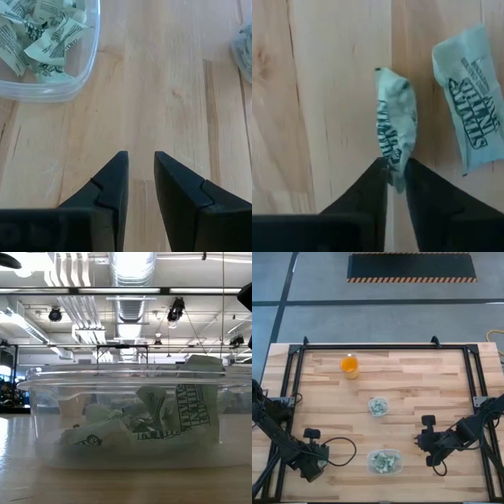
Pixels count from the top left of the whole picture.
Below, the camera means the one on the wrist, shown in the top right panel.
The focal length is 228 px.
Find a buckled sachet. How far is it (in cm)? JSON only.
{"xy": [394, 155], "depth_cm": 10.0}
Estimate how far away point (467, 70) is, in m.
0.090
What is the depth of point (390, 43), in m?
0.102
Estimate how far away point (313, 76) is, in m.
0.110
